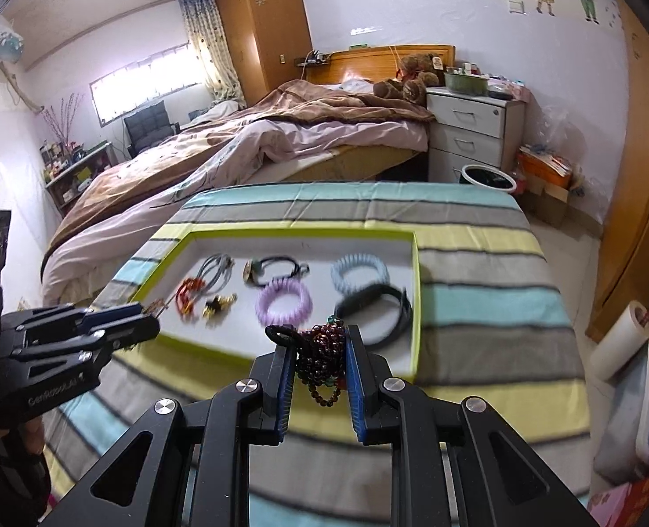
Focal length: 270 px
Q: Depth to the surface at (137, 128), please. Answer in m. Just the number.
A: 1.924
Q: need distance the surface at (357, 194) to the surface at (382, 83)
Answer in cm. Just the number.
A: 118.3
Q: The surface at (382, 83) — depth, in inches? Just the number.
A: 46.4
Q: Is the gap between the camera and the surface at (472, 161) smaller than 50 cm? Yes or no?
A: No.
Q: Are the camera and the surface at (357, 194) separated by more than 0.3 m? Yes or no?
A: Yes.
